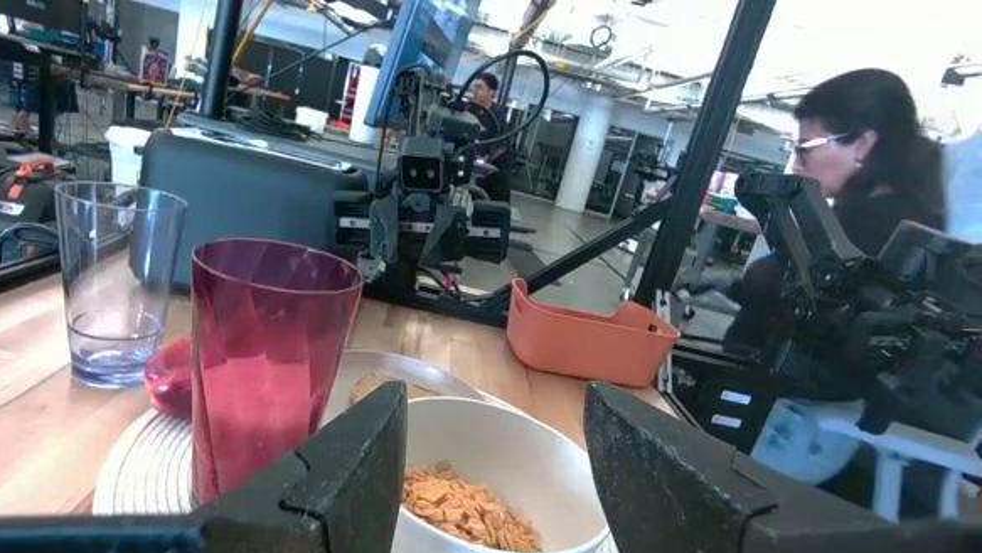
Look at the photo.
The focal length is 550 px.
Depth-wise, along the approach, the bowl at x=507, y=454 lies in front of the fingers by 22.1cm.
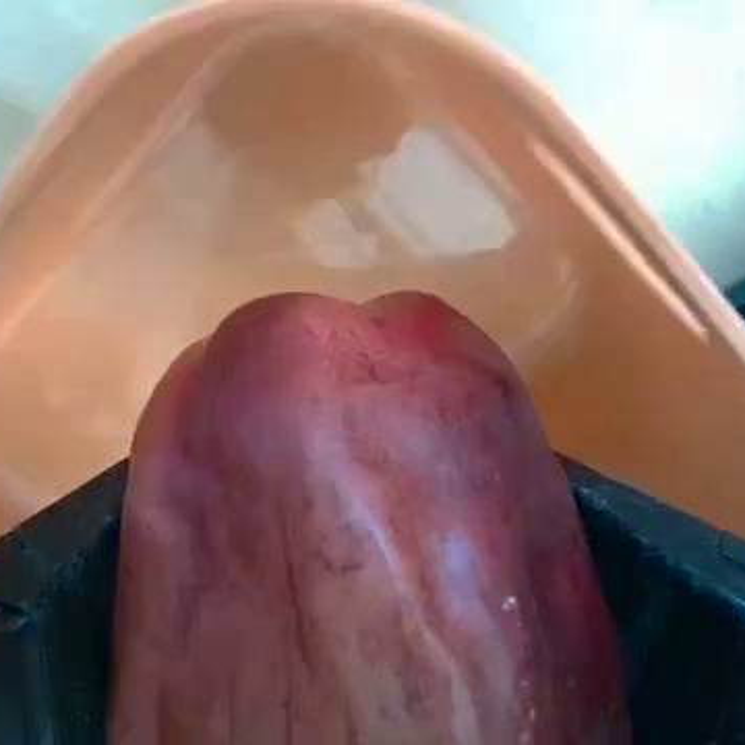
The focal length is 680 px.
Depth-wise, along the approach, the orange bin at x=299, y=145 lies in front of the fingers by 6.5cm.
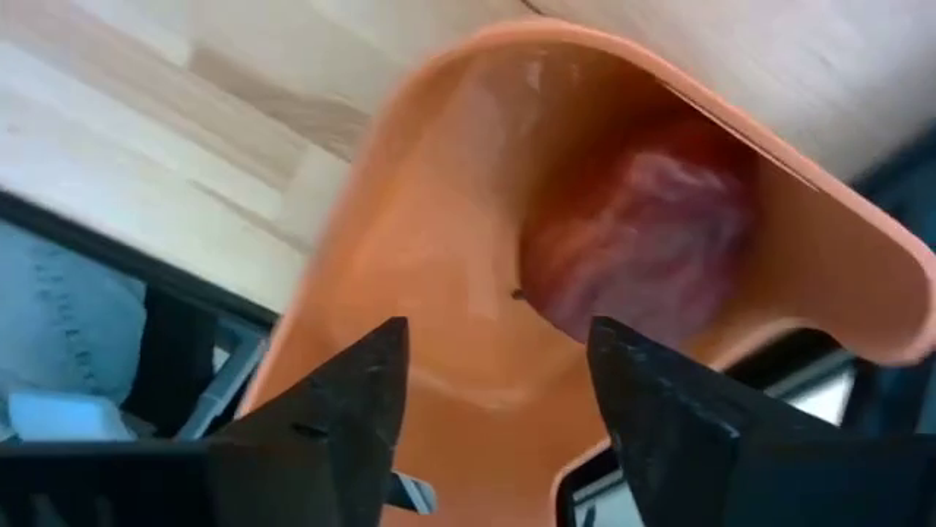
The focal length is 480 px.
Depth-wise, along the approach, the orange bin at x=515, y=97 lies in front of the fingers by 6.8cm.
